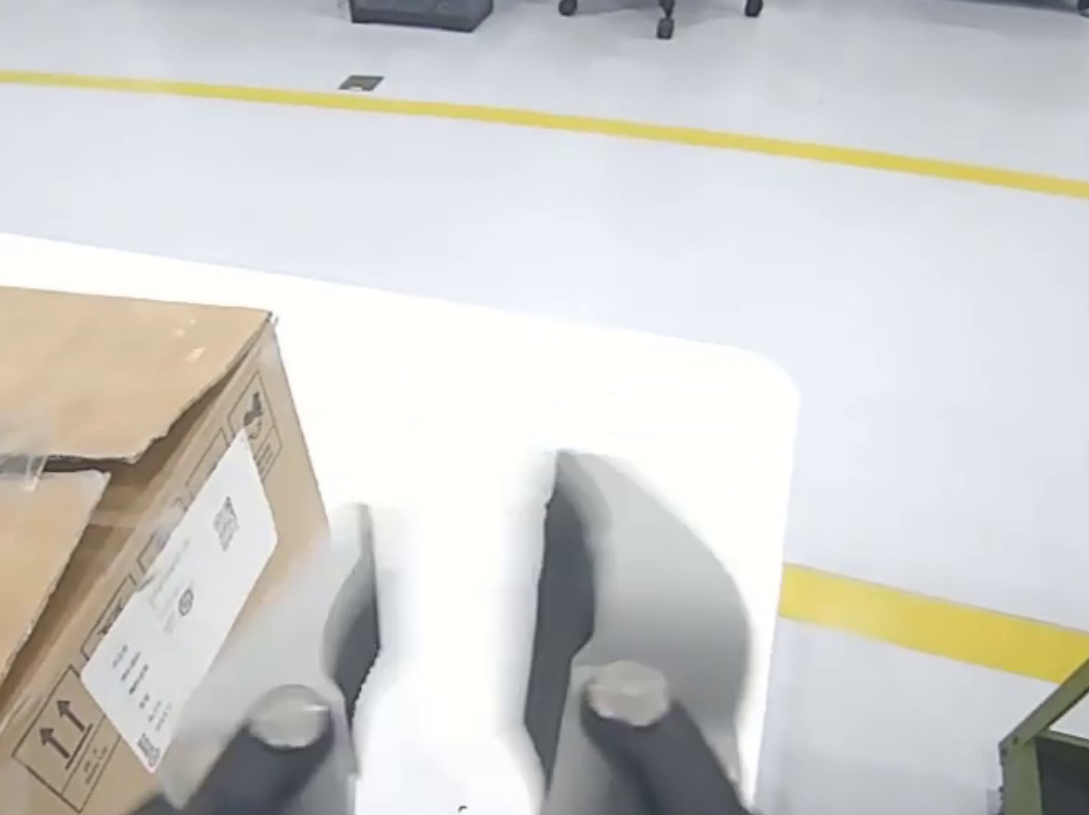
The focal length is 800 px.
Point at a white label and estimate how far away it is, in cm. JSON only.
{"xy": [173, 626], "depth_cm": 30.8}
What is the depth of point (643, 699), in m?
0.09
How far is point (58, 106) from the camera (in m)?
2.46
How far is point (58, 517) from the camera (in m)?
0.27
